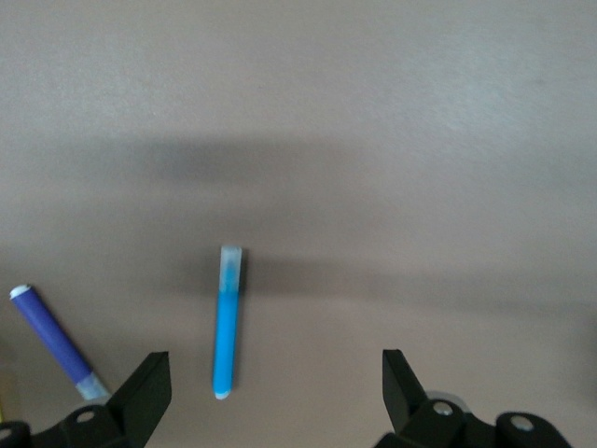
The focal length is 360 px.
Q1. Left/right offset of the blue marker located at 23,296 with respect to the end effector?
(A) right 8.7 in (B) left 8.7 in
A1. (B)

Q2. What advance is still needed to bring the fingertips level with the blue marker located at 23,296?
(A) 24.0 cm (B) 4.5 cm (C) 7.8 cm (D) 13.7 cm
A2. (D)

